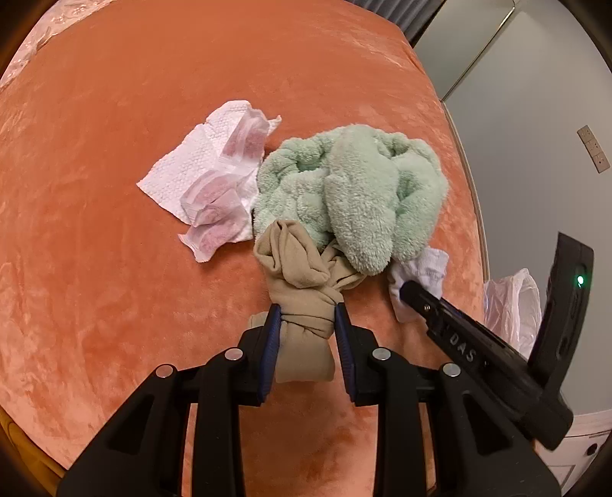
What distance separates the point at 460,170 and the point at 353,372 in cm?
42.8

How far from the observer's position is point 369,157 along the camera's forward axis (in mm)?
119

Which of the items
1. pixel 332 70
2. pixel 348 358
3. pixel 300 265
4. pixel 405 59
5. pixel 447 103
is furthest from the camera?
pixel 447 103

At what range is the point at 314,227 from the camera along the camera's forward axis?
14.2 centimetres

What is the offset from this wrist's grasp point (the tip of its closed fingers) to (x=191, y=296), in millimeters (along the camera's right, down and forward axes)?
(-87, 1, 30)

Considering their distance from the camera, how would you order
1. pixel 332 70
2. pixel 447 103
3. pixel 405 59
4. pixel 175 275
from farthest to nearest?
pixel 447 103
pixel 405 59
pixel 332 70
pixel 175 275

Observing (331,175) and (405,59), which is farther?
(405,59)

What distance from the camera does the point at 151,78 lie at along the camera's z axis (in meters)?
0.207

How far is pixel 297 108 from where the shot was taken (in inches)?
10.22

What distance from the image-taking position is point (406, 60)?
0.486 metres

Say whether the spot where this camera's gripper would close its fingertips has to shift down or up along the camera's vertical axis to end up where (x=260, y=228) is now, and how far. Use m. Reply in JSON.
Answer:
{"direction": "up", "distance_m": 0.050}

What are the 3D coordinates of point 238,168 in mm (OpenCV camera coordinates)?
(-57, -67, 183)

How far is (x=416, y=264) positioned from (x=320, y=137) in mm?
128

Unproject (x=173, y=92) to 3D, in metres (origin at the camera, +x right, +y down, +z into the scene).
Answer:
(-0.168, -0.196, 0.211)

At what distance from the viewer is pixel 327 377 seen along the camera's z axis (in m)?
0.113

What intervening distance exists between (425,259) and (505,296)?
0.239 meters

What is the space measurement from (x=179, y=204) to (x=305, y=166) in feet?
0.359

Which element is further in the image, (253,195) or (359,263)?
(253,195)

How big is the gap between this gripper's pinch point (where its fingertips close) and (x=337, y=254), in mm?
36

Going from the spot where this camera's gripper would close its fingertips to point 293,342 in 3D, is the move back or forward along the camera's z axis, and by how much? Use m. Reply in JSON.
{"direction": "back", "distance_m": 0.022}

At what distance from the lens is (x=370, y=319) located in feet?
0.660

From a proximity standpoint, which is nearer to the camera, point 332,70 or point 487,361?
point 487,361

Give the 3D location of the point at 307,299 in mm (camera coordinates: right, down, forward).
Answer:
(0, 25, 114)

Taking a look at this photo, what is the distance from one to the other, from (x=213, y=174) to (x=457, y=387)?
20.1 cm

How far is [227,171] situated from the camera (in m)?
0.182

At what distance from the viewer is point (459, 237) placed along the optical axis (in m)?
0.282

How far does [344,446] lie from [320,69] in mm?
503
